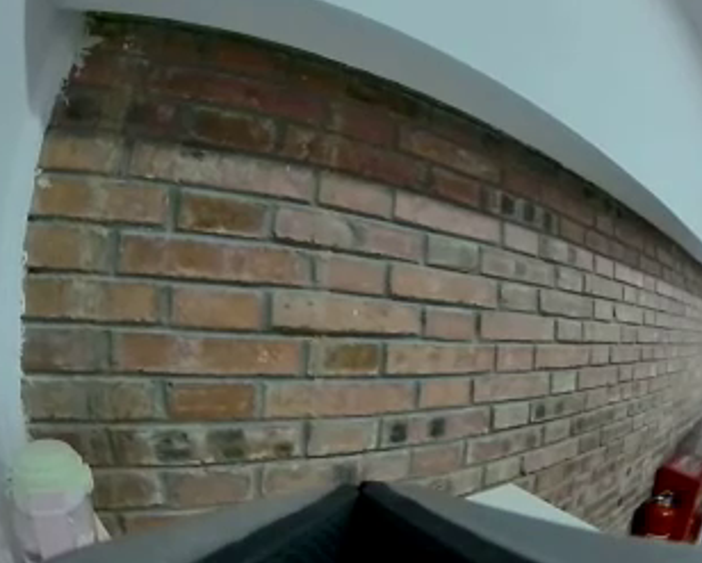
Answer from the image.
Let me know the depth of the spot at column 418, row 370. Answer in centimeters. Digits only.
52.2
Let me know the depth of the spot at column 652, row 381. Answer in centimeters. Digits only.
94.9
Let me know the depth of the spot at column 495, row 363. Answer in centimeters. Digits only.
59.7
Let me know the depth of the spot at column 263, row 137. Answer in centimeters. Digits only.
44.3
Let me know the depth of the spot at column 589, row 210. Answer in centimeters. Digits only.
76.7
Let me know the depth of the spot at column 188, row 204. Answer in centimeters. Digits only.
40.1
